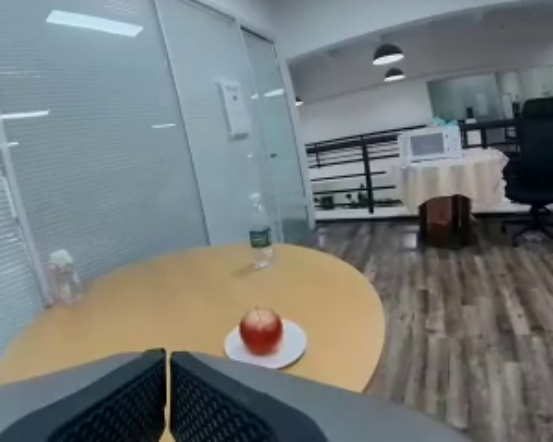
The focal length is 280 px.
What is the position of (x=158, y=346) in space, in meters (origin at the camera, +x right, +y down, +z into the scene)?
(-0.237, 0.277, 0.536)

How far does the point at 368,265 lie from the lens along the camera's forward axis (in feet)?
8.217

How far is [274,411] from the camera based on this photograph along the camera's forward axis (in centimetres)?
6.8

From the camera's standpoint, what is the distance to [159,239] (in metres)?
1.419

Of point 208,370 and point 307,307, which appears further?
point 307,307

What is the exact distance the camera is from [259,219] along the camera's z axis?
0.872 m

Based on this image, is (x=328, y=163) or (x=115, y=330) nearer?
(x=115, y=330)

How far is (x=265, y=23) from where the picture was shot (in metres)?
2.905

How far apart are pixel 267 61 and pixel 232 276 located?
273.4 centimetres

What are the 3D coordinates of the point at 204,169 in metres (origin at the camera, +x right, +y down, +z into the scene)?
(-0.457, -0.342, 1.780)

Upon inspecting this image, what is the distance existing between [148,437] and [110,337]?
0.633 metres

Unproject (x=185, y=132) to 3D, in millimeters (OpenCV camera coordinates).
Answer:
(-535, -558, 1626)

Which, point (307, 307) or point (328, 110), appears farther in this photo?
point (328, 110)

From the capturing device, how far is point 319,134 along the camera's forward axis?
560.9 cm

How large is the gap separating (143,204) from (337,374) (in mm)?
1215

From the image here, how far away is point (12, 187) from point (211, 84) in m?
1.567

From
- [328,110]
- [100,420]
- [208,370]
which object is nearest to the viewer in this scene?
[100,420]

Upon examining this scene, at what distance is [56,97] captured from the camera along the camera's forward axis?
0.869 meters

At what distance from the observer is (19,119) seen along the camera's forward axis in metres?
0.729

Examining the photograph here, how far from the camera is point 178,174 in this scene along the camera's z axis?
1562 mm

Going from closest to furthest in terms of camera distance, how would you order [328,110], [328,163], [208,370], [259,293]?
[208,370]
[259,293]
[328,163]
[328,110]

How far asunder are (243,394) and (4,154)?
1.183 meters

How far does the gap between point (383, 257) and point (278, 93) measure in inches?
78.10
